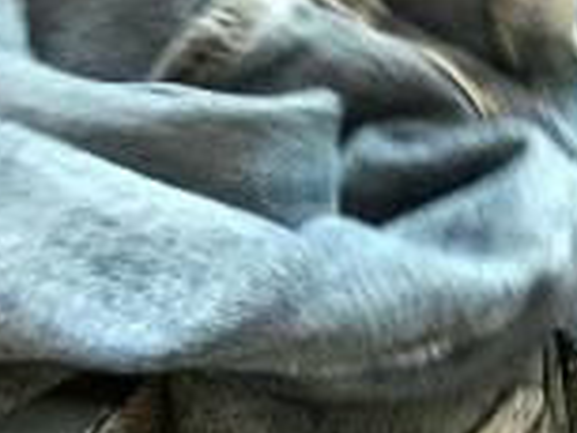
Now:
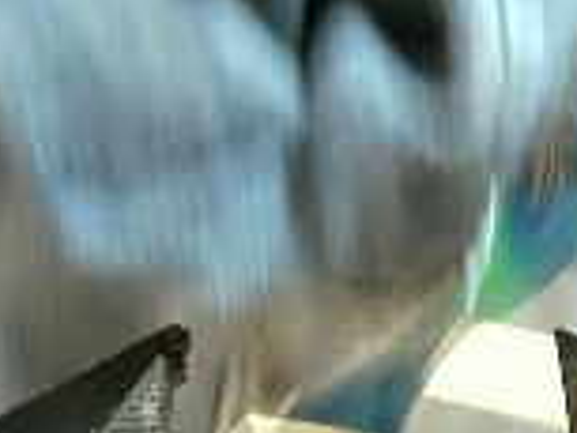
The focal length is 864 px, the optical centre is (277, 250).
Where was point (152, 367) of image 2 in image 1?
on the gripper
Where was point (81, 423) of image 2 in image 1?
on the gripper
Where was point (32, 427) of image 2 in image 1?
on the gripper
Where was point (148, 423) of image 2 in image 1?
on the gripper
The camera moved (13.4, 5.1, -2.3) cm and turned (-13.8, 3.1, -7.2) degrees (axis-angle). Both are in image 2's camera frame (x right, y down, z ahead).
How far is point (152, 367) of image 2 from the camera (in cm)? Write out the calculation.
In image 1: it moves with the camera, so can't triangulate
Depth ~ 14.7 cm
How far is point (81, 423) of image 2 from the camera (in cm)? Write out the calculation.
In image 1: it moves with the camera, so can't triangulate
Depth ~ 12.4 cm
